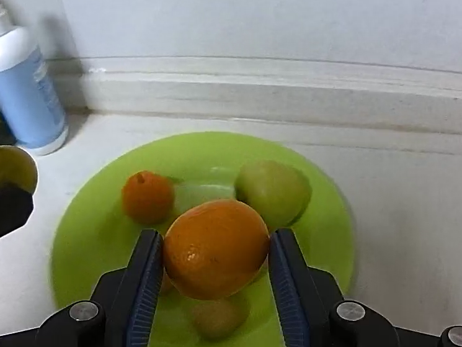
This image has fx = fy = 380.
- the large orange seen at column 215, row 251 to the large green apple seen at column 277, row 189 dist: 15.5 centimetres
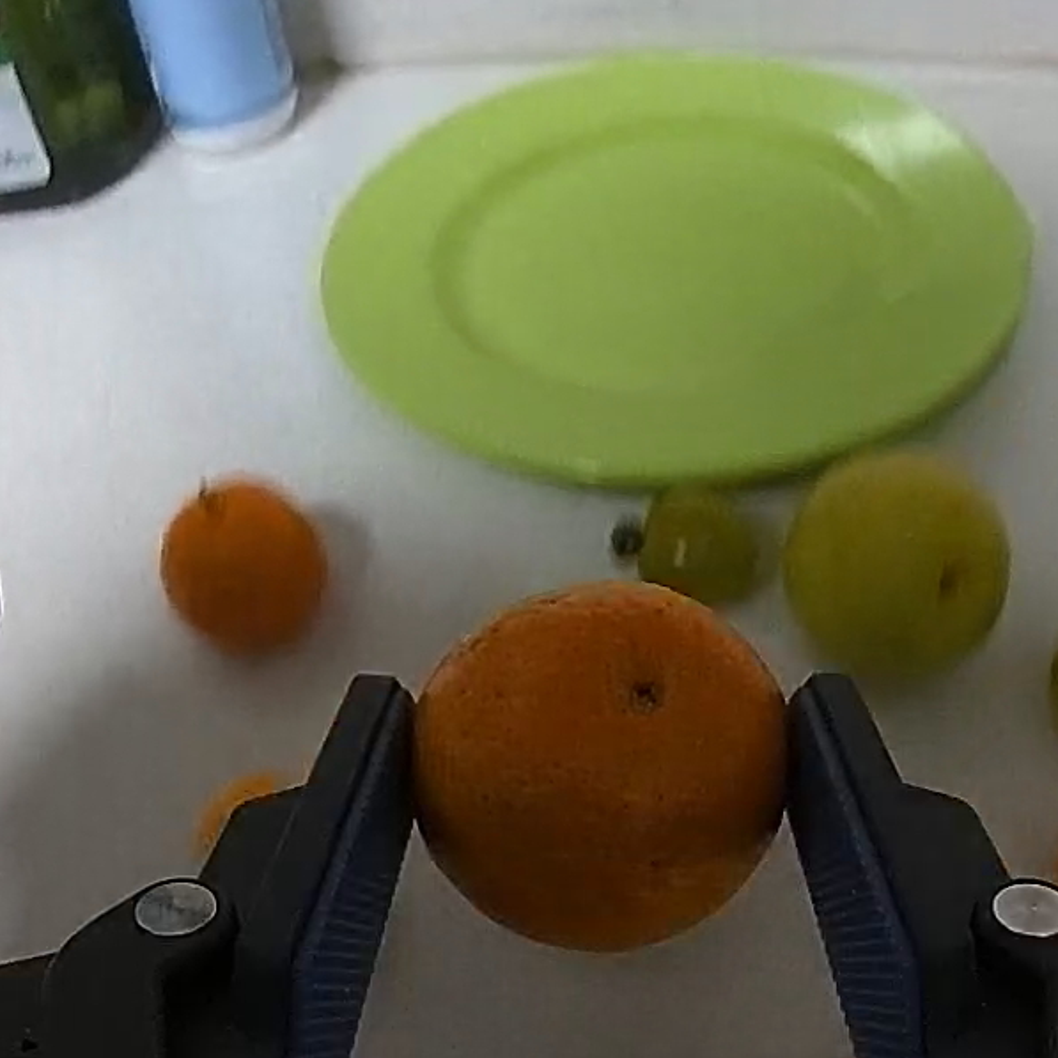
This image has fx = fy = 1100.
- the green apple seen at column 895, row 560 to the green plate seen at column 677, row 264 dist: 15.8 centimetres
